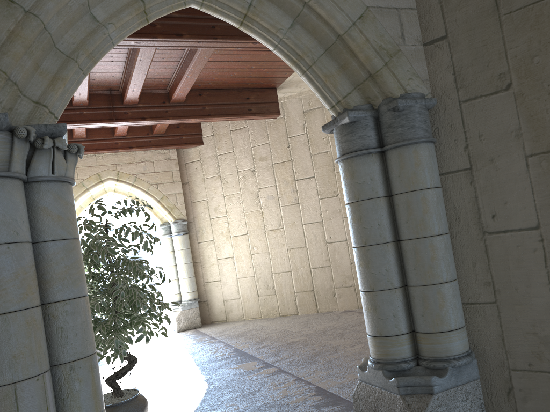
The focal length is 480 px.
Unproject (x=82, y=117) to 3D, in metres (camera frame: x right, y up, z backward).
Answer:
(-2.32, 1.34, -5.74)

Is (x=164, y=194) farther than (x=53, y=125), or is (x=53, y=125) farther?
(x=164, y=194)

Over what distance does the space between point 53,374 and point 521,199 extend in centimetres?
216

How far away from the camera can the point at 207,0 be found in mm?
2207

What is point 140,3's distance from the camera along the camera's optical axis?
204cm

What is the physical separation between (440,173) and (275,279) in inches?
203

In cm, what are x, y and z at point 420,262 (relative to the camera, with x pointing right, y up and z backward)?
(71, -17, -232)

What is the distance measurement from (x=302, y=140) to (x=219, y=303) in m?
2.95

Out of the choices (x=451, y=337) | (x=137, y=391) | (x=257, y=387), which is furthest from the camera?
(x=257, y=387)

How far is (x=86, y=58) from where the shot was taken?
1.97 metres

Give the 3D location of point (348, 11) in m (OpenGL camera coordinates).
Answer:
(0.35, 1.03, -2.26)

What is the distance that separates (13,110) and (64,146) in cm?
23

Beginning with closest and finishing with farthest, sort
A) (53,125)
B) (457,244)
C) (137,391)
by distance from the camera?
(53,125)
(457,244)
(137,391)

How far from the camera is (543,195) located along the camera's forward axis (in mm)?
2199

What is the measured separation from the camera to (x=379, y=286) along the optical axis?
7.85 feet

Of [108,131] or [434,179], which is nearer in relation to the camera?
[434,179]

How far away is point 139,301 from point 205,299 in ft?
16.3

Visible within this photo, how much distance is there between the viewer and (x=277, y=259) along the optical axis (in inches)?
292

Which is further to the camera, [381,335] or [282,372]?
[282,372]

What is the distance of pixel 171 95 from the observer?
6002mm

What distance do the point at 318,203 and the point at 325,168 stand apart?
0.53 metres

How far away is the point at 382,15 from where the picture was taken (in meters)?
2.34

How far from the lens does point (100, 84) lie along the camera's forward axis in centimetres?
563
